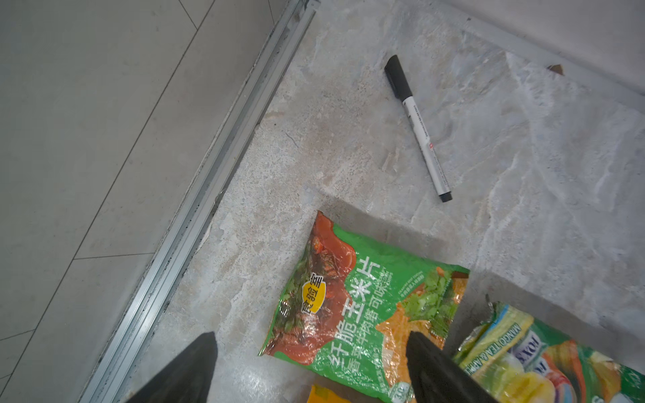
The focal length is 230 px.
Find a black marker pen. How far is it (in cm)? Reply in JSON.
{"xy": [418, 129], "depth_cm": 21.7}
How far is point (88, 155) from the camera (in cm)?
16.0
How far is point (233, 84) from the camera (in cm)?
25.9
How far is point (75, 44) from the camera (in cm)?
12.7
